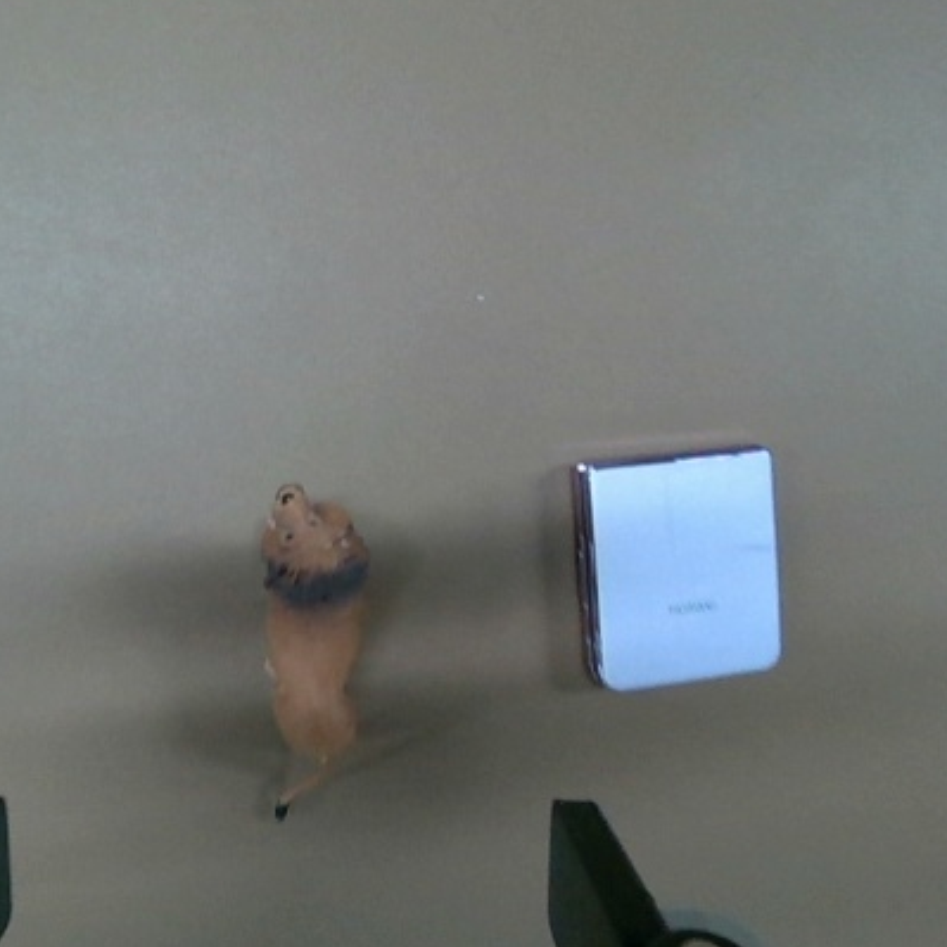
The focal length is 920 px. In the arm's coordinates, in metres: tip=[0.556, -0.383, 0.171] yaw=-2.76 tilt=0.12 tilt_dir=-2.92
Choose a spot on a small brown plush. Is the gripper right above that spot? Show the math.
Small brown plush: at (314, 547)
Spot straight below the gripper: (254, 592)
Gap right in the picture ≈ 0.019 m
Gap up in the picture ≈ 0.024 m
Picture right, in the arm's axes = (cos(yaw), sin(yaw)) = (cos(-2.76), sin(-2.76)) = (-0.928, -0.372)
Picture up, in the arm's axes = (-sin(yaw), cos(yaw)) = (0.372, -0.928)
Move = gap right × picture right + gap up × picture up = 0.019 × (-0.928, -0.372) + 0.024 × (0.372, -0.928) = (-0.009, -0.029) m
Goal = tip + move = (0.556, -0.383) + (-0.009, -0.029) = (0.547, -0.412) m
Length of the move = √((-0.009)² + (-0.029)²) = 0.030 m
Lined up (within 0.02 m)? 0.030 ≥ 0.02, so no
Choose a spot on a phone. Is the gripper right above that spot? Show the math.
Phone: at (677, 563)
Spot straight below the gripper: (254, 592)
Gap right in the picture ≈ 0.157 m
Gap up in the picture ≈ 0.006 m
Picture right, in the arm's axes = (cos(yaw), sin(yaw)) = (cos(-2.76), sin(-2.76)) = (-0.928, -0.372)
Picture up, in the arm's axes = (-sin(yaw), cos(yaw)) = (0.372, -0.928)
Move = gap right × picture right + gap up × picture up = 0.157 × (-0.928, -0.372) + 0.006 × (0.372, -0.928) = (-0.143, -0.064) m
Goal = tip + move = (0.556, -0.383) + (-0.143, -0.064) = (0.413, -0.447) m
Length of the move = √((-0.143)² + (-0.064)²) = 0.157 m
Lined up (within 0.02 m)? 0.157 ≥ 0.02, so no
